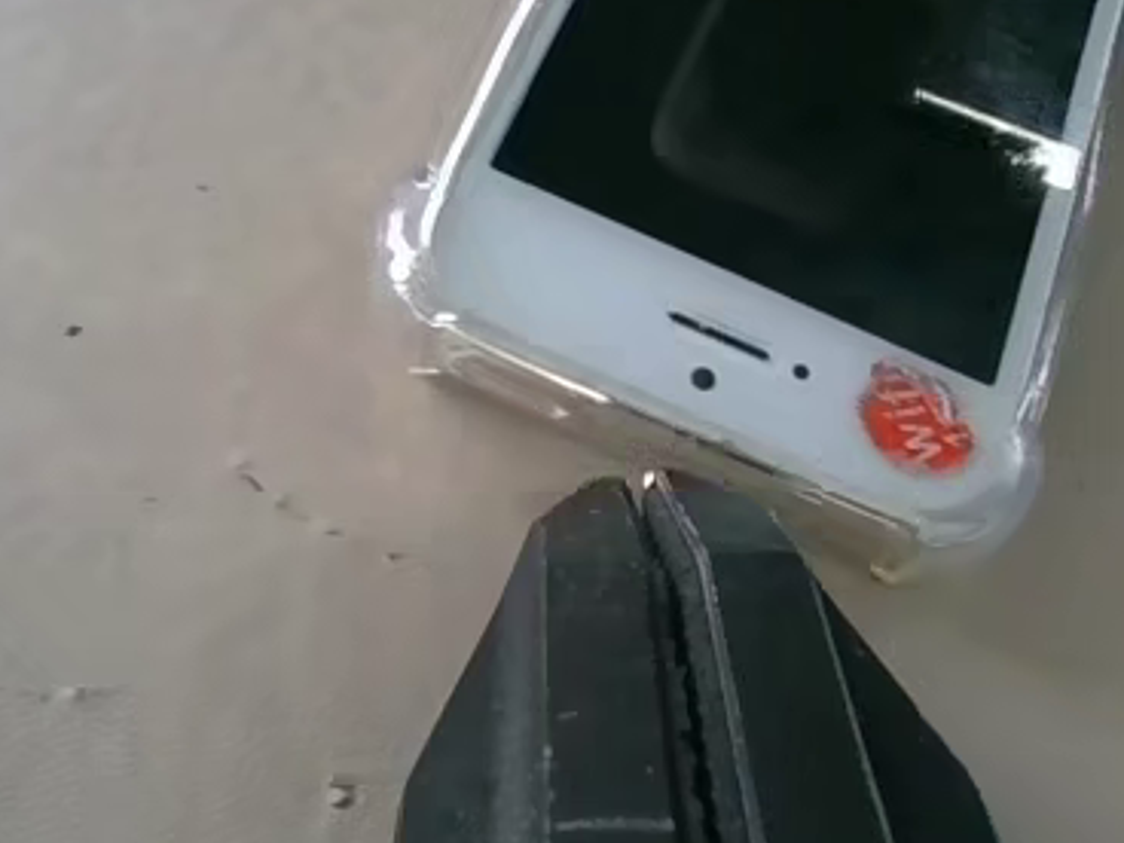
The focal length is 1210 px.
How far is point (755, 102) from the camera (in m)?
0.12
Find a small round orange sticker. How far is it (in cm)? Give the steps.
Location: (923, 423)
Edges: (859, 398), (973, 450)
Size in pixels = √((973 − 859)² + (450 − 398)²) = 125 px
Actual size ≈ 1.1 cm
Distance from the camera = focal length × actual size / size in pixels = 1210 × 1.1 / 125 = 10.6 cm
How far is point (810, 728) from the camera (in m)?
0.06
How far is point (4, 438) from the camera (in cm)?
10.2
